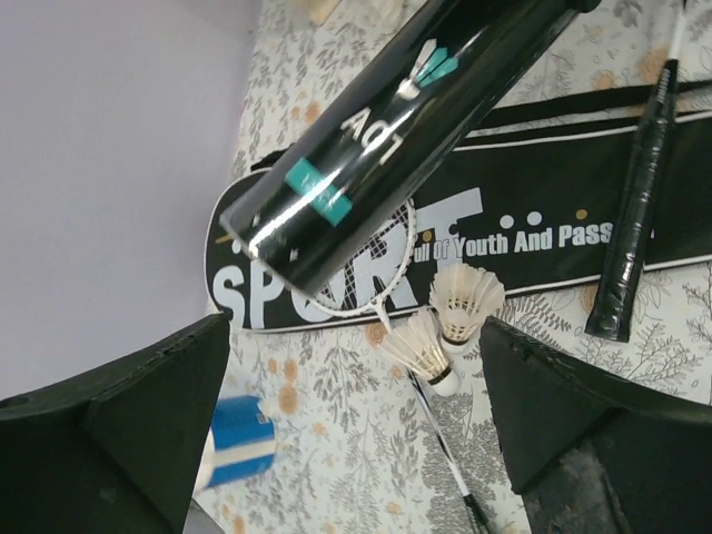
Would the black racket handle at (640,211) be right of centre in a horizontally flipped copy of this image?
No
Would a person facing the camera need to reach to their right to get the black racket handle at (640,211)?
No
When adding a border on one side to centre the case at (534,227), which side gets the border, right or left?
Right
In which direction, right or left, would the case at (534,227) travel across the frame if it were taken away from the middle?
Right
